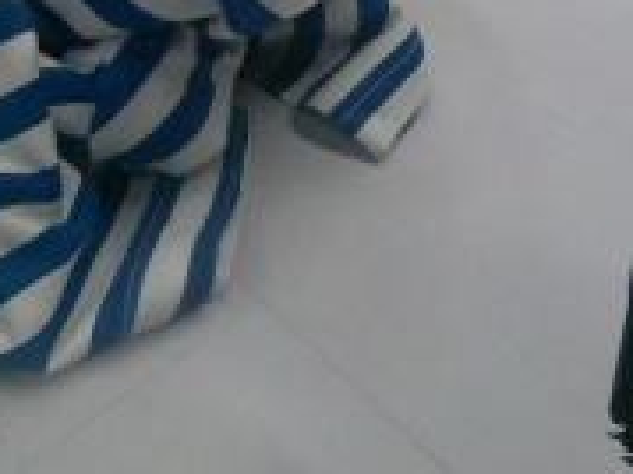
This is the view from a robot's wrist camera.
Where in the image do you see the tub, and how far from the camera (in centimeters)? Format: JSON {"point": null, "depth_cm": null}
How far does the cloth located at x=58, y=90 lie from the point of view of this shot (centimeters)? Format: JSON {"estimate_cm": 17.1}
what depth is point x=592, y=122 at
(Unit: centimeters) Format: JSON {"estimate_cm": 24.1}
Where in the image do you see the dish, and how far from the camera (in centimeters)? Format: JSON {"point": null, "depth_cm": null}
